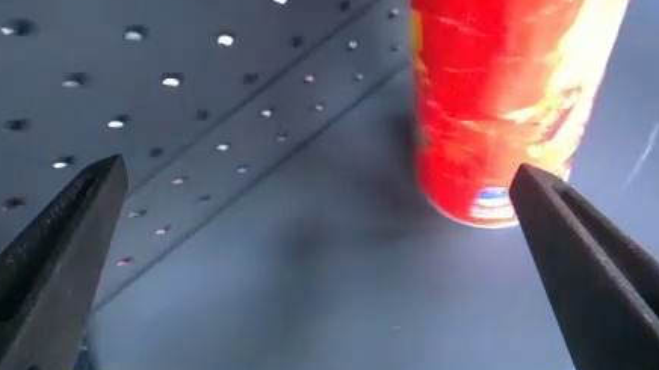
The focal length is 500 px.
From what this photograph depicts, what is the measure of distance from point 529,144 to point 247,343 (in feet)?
0.481

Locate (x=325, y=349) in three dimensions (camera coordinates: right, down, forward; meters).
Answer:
(-0.002, 0.073, 0.220)

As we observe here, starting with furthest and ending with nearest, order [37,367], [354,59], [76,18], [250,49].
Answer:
[354,59]
[250,49]
[76,18]
[37,367]

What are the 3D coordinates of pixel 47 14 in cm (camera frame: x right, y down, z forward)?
(-8.4, -5.1, 14.2)

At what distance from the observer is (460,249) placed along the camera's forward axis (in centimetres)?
22.8

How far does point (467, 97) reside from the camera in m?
0.150

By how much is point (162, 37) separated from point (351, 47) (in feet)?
0.313

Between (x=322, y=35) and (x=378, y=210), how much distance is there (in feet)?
0.279

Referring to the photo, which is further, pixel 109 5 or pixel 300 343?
pixel 300 343

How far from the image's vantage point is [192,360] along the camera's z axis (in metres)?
0.227

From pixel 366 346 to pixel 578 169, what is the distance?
4.83 inches

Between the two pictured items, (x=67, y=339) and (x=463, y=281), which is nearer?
(x=67, y=339)

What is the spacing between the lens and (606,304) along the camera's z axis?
3.62 inches

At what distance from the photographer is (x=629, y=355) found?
0.279ft

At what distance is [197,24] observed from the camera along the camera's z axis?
178 millimetres

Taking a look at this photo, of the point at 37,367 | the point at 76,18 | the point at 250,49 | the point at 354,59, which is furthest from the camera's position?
the point at 354,59

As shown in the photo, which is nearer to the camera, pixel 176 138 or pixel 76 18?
pixel 76 18

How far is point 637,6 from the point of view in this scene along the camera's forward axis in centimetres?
26.7

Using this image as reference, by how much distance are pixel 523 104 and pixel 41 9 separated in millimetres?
143

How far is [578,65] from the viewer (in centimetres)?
13.9

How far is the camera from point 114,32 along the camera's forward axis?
159mm

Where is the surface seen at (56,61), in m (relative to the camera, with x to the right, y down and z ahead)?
(-0.088, -0.040, 0.153)

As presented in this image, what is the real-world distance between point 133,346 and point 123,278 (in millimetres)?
35
